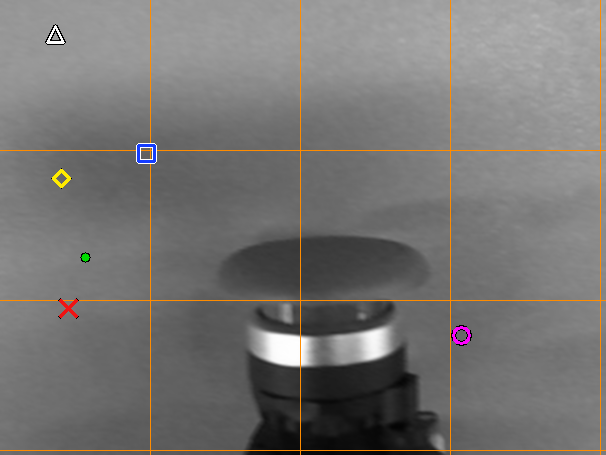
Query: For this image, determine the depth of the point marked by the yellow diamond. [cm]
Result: 17.4 cm
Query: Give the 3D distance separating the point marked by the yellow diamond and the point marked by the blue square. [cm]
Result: 2.1 cm
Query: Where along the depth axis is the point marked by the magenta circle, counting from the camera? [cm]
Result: 17.0 cm
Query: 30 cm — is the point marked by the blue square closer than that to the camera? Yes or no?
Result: yes
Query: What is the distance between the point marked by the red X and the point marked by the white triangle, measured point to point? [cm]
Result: 6.3 cm
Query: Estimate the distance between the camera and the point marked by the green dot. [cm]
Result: 17.7 cm
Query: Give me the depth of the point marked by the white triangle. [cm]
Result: 16.8 cm
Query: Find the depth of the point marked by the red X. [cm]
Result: 18.0 cm
